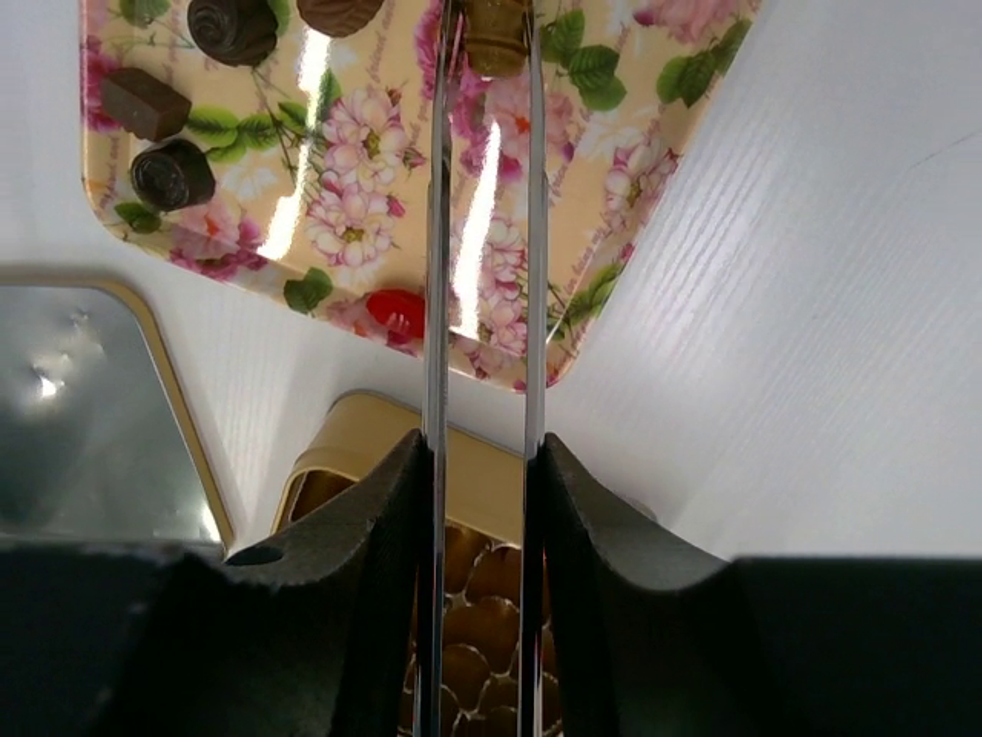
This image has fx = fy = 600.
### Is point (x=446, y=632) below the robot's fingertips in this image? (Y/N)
Y

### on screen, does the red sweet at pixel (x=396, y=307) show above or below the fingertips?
above

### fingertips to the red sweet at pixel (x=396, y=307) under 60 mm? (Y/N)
N

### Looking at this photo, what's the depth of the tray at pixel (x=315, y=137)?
231 mm

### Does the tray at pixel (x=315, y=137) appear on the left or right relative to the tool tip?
left

